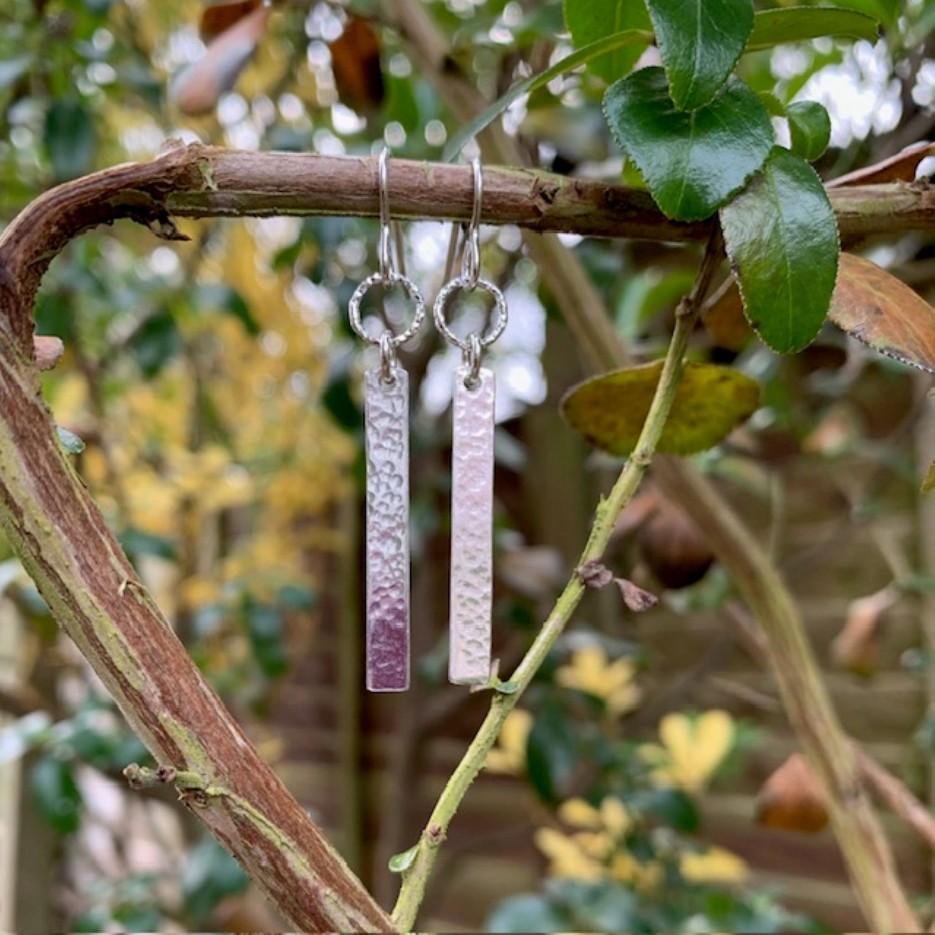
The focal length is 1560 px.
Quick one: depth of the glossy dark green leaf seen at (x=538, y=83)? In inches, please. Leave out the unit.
6.1
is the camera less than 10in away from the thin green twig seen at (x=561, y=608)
Yes
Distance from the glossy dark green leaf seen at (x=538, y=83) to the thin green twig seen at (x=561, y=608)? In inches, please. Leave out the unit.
2.1
